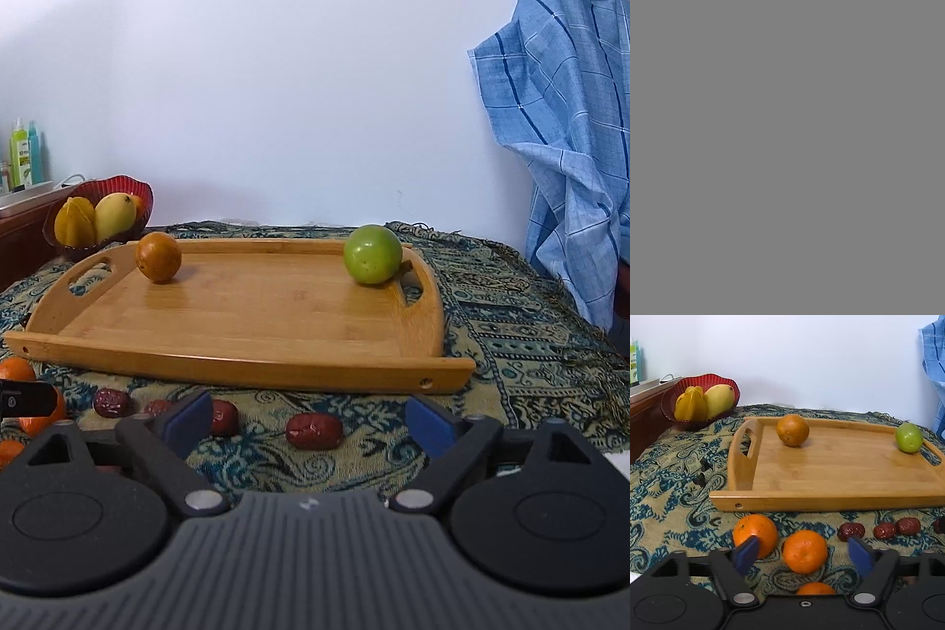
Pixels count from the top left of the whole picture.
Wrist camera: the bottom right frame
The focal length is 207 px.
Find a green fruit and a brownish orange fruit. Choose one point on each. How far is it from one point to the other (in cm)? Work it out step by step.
Green fruit: pixel (909, 437), depth ≈ 34.2 cm
Brownish orange fruit: pixel (793, 430), depth ≈ 31.3 cm
Offset in the image plane ≈ 21.2 cm
Depth offset = 34.2 − 31.3 = 2.9 cm
Straight-line distance = √(offset in the image plane² + depth offset²) = √(21.2² + 2.9²) = 21.4 cm
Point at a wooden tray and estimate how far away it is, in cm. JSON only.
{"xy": [842, 480], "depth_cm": 27.3}
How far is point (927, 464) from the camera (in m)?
0.33
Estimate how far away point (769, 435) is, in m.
0.37
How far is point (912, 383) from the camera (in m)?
0.65
